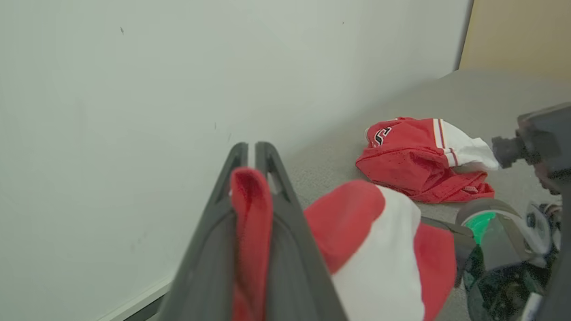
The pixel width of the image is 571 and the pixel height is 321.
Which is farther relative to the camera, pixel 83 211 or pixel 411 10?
pixel 411 10

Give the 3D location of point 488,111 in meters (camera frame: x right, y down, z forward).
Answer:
(0.488, -0.120, 0.829)

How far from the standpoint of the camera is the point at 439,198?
0.505m

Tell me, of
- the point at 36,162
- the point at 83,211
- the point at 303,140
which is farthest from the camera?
the point at 303,140

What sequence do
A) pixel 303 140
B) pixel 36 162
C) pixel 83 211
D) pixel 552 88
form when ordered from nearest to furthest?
pixel 36 162
pixel 83 211
pixel 303 140
pixel 552 88

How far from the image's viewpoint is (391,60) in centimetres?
105.6

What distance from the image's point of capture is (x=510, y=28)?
119.8cm

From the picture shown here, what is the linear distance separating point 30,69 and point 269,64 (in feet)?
1.434

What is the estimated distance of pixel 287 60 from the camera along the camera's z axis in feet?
2.373

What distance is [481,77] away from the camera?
3.735ft

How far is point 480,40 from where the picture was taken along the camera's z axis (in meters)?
1.279

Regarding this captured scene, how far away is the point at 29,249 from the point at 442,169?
25.11 inches

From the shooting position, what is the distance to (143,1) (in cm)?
45.4

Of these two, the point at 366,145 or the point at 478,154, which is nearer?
the point at 478,154

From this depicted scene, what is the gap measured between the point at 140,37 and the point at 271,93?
12.53 inches

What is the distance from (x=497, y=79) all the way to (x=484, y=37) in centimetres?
26.0

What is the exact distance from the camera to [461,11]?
1317mm

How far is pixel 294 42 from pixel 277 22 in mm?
72

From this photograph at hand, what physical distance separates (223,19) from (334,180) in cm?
34.5

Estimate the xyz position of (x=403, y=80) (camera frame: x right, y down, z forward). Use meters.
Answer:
(0.408, -0.279, 1.169)

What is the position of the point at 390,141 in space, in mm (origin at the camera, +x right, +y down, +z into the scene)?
(164, -30, 532)

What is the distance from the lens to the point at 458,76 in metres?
1.144

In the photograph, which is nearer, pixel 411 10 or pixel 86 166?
pixel 86 166
